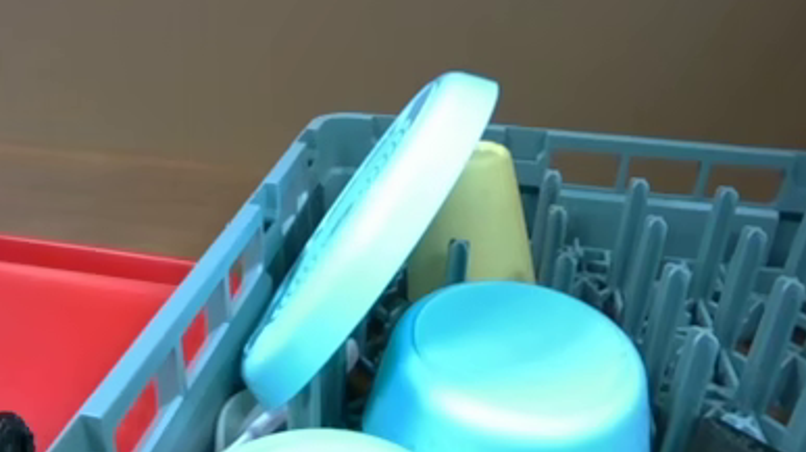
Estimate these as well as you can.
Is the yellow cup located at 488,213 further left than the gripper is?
Nope
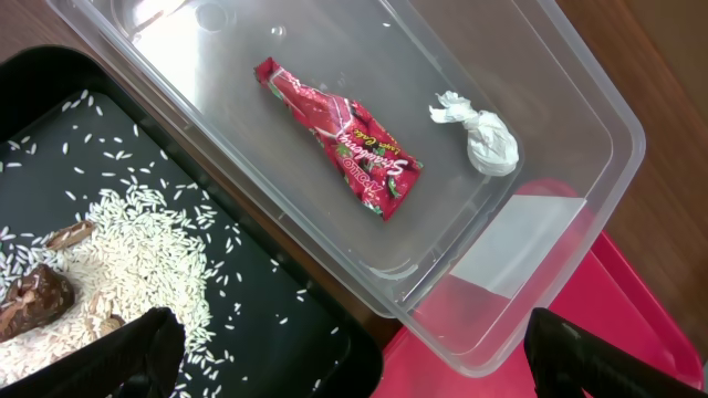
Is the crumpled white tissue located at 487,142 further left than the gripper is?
Nope
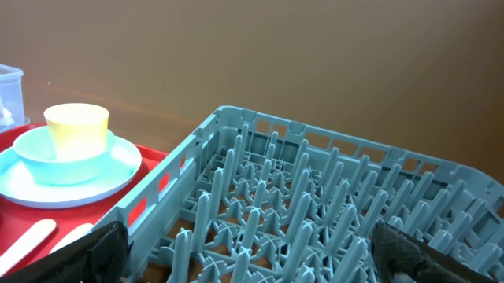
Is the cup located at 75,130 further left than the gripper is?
Yep
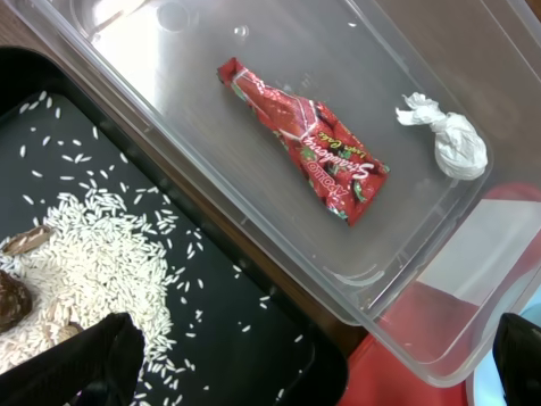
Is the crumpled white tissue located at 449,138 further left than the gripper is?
Nope
